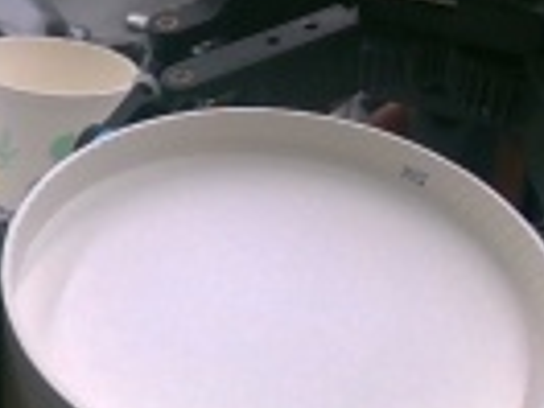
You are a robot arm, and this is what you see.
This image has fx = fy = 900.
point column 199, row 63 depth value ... 19.7 centimetres
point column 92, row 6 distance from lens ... 294.8 centimetres
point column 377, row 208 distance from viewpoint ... 9.7 centimetres
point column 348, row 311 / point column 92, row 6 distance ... 299.8 centimetres
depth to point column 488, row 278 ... 9.0 centimetres
